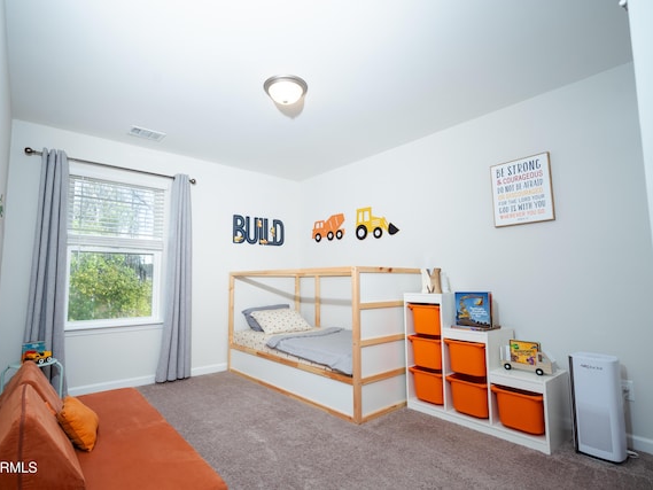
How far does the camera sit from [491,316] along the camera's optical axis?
270 centimetres

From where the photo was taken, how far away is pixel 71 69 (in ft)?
7.35

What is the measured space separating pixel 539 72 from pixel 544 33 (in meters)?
0.42

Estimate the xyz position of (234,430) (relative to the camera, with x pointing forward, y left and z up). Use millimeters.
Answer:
(2355, 620, -1252)

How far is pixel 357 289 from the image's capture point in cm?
261

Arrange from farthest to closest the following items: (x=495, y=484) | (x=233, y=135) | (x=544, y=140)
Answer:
1. (x=233, y=135)
2. (x=544, y=140)
3. (x=495, y=484)

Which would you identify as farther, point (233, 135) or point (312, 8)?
point (233, 135)

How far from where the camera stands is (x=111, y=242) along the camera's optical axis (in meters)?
3.34

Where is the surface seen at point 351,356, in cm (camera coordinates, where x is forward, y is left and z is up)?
(265, -19, -83)

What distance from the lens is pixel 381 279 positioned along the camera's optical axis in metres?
2.84

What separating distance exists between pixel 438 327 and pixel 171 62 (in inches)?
104

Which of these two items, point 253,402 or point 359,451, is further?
point 253,402

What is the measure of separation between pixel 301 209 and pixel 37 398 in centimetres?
380

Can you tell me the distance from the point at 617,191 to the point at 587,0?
1.17 meters

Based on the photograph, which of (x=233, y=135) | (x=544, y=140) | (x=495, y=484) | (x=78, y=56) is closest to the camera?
(x=495, y=484)

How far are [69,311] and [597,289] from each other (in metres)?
4.18

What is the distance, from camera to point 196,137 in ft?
10.9

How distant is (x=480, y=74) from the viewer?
240 centimetres

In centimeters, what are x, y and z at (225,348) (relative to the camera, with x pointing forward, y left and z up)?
(396, 115, -117)

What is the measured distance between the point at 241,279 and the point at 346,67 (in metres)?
2.70

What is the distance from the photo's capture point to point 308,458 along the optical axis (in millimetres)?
2022

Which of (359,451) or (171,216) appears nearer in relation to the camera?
(359,451)

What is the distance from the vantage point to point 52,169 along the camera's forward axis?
2.94m
